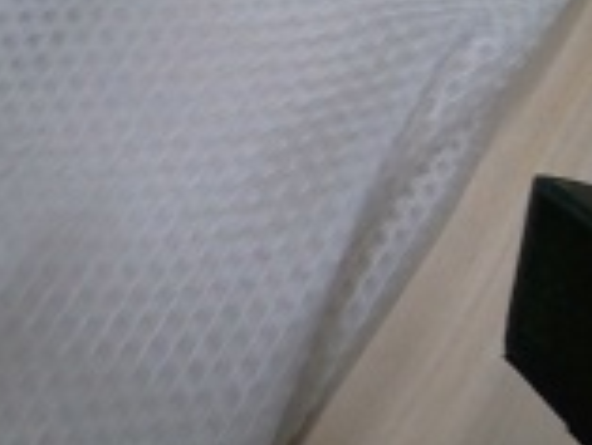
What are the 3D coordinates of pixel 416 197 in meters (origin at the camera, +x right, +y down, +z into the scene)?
(0.021, -0.005, 0.156)

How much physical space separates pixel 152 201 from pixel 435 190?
5.2cm

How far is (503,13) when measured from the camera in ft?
0.552

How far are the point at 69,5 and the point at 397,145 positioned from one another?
0.217ft

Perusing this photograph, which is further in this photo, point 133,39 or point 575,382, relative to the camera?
point 133,39

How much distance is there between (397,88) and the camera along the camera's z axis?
0.524 feet

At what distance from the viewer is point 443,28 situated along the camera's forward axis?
6.48 inches

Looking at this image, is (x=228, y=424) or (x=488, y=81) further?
(x=488, y=81)

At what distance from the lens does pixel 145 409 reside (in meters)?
0.137

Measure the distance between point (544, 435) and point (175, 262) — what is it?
73 millimetres

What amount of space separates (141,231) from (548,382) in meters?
0.071

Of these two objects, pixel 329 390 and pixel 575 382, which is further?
pixel 329 390

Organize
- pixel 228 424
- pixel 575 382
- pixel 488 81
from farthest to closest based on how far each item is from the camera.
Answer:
pixel 488 81 > pixel 228 424 > pixel 575 382

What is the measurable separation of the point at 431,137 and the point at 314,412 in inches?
2.19

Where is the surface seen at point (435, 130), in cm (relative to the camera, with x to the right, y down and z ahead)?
(2.5, -1.7, 16.0)

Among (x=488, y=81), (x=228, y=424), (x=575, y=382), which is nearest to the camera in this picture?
(x=575, y=382)

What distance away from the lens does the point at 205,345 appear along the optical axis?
14.2 cm

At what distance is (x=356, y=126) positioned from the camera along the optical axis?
0.156 meters

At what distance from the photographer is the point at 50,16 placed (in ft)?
0.479

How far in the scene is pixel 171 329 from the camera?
0.140m

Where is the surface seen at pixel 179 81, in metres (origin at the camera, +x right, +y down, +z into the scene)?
(-0.022, -0.026, 0.150)

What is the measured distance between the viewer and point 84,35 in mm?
147
